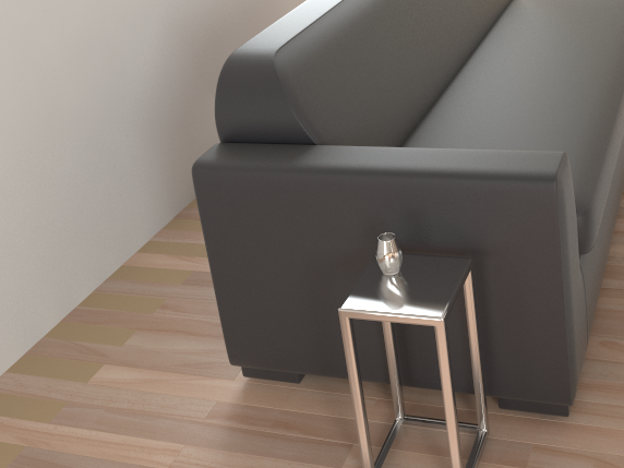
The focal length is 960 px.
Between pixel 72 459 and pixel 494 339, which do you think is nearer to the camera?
pixel 494 339

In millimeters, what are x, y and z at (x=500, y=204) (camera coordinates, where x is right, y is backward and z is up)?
(411, -2100, 63)

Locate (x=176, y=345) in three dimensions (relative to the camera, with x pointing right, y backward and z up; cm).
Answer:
(-39, -291, -31)

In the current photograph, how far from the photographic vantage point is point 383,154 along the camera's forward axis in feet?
7.44

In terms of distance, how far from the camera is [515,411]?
94.9 inches

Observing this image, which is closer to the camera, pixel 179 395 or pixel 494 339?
pixel 494 339

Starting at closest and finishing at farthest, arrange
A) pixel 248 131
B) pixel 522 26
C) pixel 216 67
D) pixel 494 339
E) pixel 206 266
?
pixel 494 339 → pixel 248 131 → pixel 206 266 → pixel 522 26 → pixel 216 67

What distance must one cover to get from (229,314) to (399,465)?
58 cm

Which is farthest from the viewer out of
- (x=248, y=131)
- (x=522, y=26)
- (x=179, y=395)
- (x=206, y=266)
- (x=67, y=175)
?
(x=522, y=26)

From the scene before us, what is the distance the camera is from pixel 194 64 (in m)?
3.72

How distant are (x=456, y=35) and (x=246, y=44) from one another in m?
1.00

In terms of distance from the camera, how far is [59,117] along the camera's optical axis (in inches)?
119

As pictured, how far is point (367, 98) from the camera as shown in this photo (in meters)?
2.64

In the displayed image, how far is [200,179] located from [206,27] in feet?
5.07

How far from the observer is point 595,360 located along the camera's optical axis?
2530 millimetres

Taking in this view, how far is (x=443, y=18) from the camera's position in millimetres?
3258

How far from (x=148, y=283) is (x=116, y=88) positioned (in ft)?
2.16

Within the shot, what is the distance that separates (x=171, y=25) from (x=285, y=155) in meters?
1.41

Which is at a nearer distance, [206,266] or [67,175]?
[67,175]

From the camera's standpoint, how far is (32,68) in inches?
114

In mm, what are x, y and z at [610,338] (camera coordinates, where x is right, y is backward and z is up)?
(796, -2599, -277)

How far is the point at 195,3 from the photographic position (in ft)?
12.1

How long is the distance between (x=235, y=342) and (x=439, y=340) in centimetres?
76
